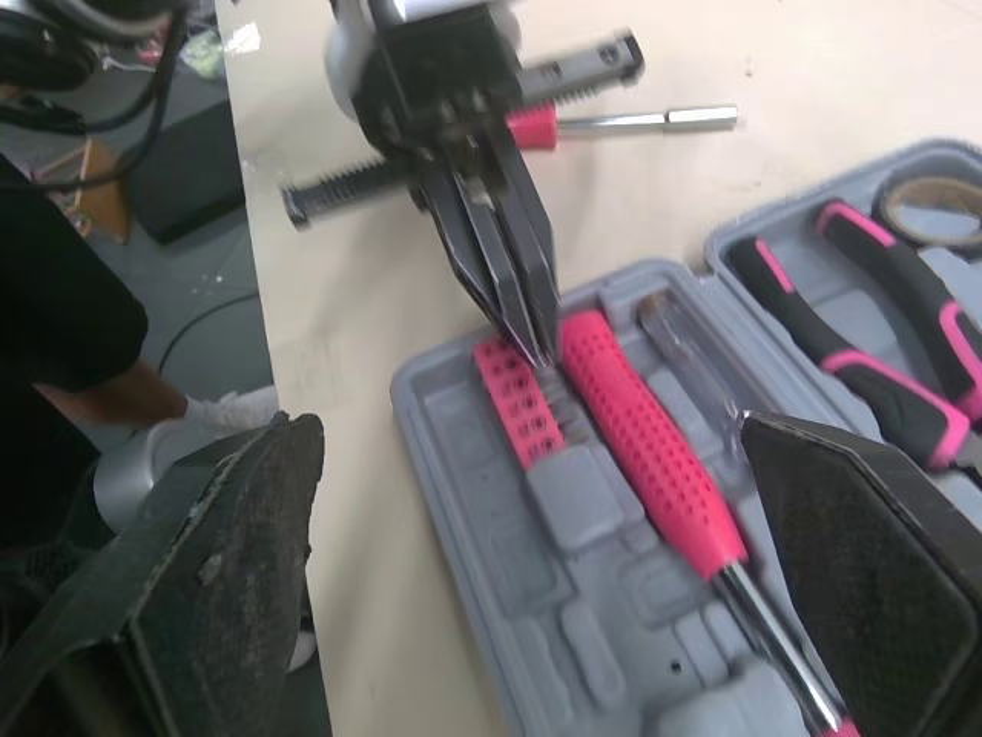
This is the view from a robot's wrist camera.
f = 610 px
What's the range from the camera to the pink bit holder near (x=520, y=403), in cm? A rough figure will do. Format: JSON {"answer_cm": 21}
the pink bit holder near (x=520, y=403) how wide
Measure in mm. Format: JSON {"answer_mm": 16}
